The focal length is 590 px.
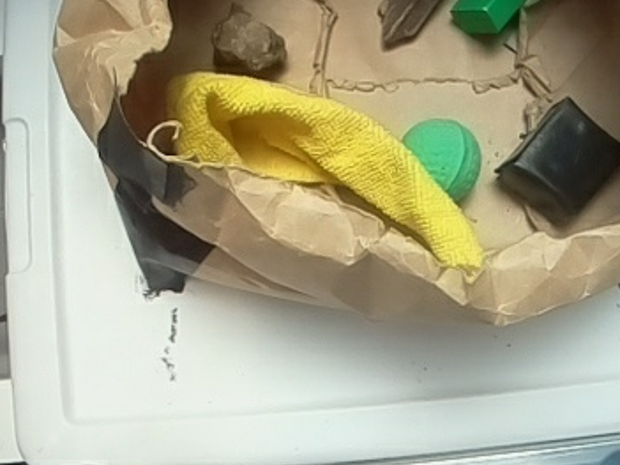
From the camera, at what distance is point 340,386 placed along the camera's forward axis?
0.997ft

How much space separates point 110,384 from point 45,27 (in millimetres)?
206

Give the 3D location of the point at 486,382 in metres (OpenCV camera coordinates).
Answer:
(0.094, 0.080, 0.302)

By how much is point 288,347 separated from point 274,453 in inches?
2.22

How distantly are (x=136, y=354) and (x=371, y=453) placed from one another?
13.5cm

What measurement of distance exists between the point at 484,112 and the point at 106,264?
22.5 cm

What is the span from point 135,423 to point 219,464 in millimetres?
50

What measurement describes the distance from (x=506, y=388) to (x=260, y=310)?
5.46 inches

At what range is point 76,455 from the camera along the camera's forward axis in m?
0.301

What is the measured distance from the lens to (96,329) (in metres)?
0.313

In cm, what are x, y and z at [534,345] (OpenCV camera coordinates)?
(12.1, 6.0, 30.5)

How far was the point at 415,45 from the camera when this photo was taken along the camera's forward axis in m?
0.340

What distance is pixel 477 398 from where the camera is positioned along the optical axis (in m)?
0.300

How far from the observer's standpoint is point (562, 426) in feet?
0.972

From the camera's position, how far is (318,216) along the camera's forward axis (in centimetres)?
20.4

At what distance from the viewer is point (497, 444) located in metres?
0.296

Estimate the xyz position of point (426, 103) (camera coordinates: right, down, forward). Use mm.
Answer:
(65, -73, 334)

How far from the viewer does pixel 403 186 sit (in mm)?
265
